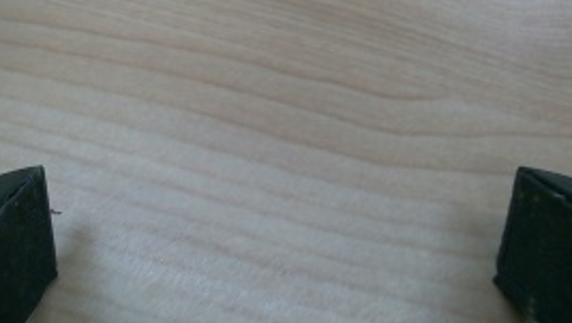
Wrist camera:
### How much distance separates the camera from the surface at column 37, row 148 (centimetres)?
That's 10.2 cm.

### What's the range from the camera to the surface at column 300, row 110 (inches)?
Looks like 4.5 in.

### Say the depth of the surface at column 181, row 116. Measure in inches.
Roughly 4.3 in from the viewpoint.

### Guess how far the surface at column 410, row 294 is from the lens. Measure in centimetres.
The camera is 9.6 cm from the surface at column 410, row 294.

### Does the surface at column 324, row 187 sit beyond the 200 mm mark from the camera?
no

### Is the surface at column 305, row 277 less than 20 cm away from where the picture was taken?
yes

